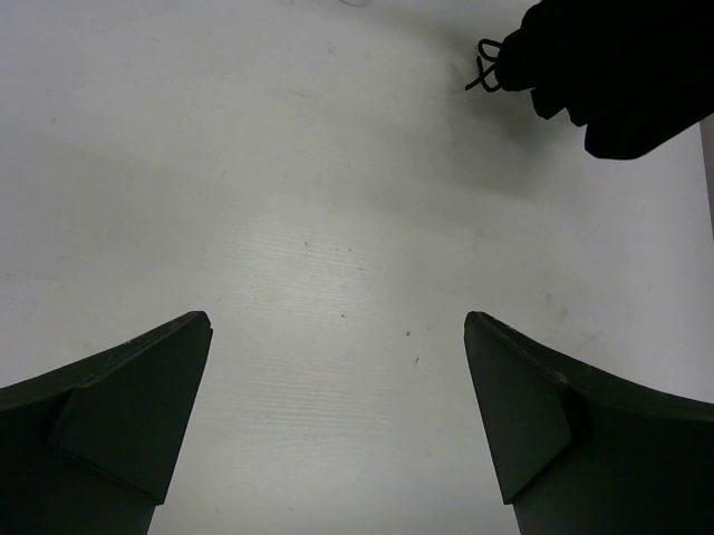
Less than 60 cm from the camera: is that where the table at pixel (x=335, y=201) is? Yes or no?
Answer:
yes
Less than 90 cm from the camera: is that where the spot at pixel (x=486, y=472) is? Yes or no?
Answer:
yes
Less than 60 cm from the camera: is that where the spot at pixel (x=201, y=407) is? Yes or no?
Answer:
yes
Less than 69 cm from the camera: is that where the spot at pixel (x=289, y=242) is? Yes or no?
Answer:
yes
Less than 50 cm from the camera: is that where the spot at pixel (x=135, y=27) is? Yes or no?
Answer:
yes
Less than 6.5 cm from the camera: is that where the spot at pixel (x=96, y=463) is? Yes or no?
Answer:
no
